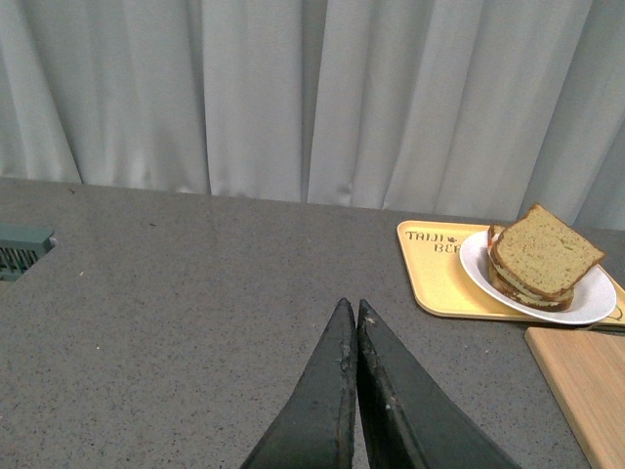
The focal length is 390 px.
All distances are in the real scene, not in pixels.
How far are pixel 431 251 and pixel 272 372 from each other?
1.115 ft

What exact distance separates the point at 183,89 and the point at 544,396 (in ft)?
2.183

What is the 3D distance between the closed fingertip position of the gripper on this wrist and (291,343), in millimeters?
363

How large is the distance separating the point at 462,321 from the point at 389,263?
14.2 cm

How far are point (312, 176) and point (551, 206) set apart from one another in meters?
0.450

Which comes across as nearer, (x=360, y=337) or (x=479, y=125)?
(x=360, y=337)

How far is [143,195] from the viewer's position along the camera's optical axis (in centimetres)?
73.4

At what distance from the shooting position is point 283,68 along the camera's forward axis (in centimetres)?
61.1

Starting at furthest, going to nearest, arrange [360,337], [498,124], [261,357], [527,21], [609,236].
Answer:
[609,236]
[498,124]
[527,21]
[261,357]
[360,337]

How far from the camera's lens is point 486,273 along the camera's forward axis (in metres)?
0.558

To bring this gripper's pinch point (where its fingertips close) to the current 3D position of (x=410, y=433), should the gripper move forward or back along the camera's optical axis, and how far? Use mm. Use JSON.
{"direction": "back", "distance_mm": 42}

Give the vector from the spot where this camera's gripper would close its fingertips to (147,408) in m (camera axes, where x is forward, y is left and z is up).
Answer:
(0.269, 0.166, -0.140)

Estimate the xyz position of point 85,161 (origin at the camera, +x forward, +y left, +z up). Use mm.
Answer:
(744, 437, 151)

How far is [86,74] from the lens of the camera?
2.136 ft

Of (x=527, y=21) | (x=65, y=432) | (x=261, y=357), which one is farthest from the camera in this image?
(x=527, y=21)

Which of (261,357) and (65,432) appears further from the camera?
(261,357)

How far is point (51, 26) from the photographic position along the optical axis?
2.006 feet

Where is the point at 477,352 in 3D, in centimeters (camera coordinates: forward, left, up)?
(45.9, -19.5, -13.2)

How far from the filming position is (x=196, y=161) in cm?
72.6

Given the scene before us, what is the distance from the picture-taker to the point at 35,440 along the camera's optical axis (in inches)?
13.39

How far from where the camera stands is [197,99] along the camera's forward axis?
0.662 m

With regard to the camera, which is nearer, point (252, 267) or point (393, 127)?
point (252, 267)

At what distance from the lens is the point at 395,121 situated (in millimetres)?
650

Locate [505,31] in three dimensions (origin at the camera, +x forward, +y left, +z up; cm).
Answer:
(56.4, -28.2, 30.5)

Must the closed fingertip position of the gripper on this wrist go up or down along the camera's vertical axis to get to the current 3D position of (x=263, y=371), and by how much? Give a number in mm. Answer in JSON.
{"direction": "down", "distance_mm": 119}

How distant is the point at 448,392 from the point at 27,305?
50.7 centimetres

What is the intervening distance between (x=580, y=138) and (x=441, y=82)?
26.8 centimetres
